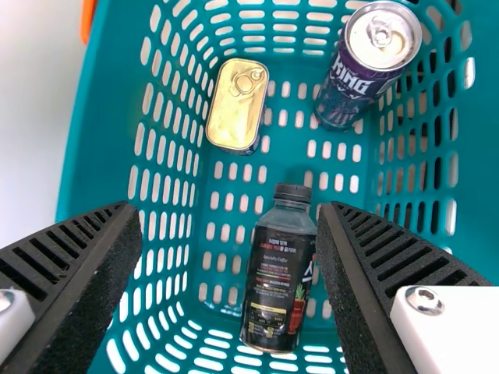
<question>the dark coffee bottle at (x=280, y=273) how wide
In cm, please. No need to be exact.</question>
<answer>Around 6 centimeters across.</answer>
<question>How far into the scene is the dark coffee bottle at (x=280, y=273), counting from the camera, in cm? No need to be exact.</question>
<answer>29 centimeters.</answer>
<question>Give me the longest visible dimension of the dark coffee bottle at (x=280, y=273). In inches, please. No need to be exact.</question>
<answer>6 inches or so.</answer>
